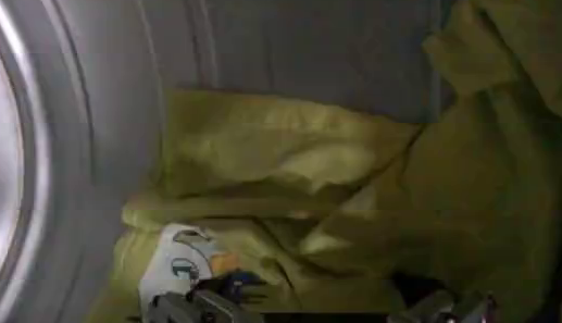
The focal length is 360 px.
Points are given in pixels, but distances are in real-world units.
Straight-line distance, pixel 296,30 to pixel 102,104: 17 cm.
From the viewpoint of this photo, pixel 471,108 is 20 cm away.
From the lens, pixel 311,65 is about 25 cm away.
